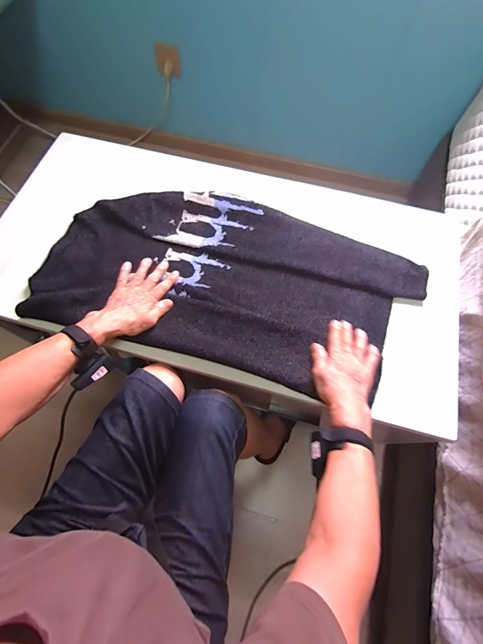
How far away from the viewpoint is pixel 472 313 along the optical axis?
629mm

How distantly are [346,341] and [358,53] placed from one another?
41.62 inches

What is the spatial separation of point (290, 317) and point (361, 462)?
0.279 meters

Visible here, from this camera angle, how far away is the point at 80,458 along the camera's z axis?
0.506 metres

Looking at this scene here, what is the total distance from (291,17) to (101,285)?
1.042 metres

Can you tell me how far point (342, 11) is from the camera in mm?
952

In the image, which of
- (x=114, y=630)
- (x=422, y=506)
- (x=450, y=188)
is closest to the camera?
(x=114, y=630)

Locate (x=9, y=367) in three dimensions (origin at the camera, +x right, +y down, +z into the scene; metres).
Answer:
(-0.301, 0.059, 0.407)

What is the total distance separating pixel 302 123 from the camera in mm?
1268

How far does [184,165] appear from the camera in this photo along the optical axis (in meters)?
0.774

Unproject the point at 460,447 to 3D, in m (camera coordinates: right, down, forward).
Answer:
(0.403, 0.231, 0.577)

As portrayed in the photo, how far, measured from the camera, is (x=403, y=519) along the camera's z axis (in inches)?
30.22

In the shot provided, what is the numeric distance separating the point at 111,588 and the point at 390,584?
0.701 m

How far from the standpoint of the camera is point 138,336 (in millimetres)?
562

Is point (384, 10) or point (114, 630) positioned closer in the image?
point (114, 630)

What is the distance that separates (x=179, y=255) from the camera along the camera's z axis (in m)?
0.653

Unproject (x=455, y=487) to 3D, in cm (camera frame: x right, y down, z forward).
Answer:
(38.2, 29.6, 56.1)

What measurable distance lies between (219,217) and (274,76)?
2.713ft

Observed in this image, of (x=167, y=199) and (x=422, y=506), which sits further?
(x=422, y=506)

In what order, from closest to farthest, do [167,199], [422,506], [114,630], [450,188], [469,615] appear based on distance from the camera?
[114,630]
[469,615]
[167,199]
[422,506]
[450,188]

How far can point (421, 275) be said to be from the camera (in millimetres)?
632

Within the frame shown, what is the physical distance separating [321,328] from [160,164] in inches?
22.07
